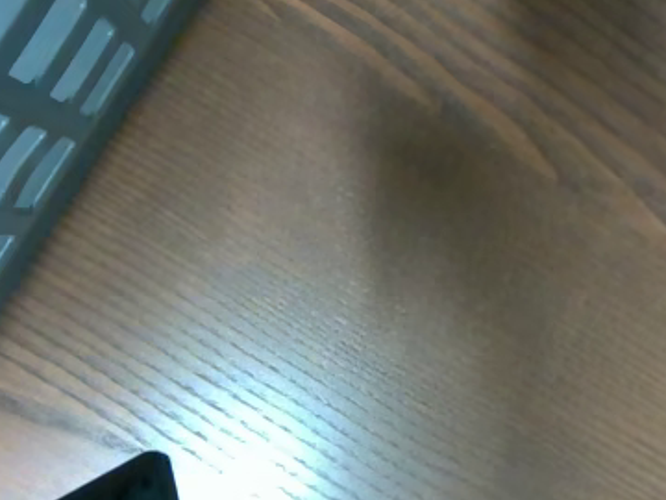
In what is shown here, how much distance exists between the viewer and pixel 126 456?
26.1 cm

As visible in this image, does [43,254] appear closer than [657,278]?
No

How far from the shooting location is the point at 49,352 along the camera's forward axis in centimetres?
26.5

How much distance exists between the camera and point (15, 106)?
17.2cm

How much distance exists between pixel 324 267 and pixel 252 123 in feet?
0.220

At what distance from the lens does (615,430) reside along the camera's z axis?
24.4cm

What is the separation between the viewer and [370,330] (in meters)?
0.254

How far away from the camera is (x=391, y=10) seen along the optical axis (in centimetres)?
25.9

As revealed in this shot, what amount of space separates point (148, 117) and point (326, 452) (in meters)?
0.157

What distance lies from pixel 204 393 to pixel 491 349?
121mm

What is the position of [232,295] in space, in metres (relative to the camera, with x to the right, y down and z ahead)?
(-0.040, 0.019, 0.259)

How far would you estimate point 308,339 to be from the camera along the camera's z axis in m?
0.256

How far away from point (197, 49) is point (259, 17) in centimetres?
2.9

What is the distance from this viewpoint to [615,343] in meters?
0.246

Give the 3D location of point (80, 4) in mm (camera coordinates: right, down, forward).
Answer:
(-63, -63, 169)

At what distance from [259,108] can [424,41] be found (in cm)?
7.5

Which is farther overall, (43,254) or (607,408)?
(43,254)

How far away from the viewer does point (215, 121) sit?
26.3cm

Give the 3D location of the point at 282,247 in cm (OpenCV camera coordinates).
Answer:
(-2.0, -0.1, 25.8)

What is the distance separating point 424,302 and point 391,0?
0.424 feet
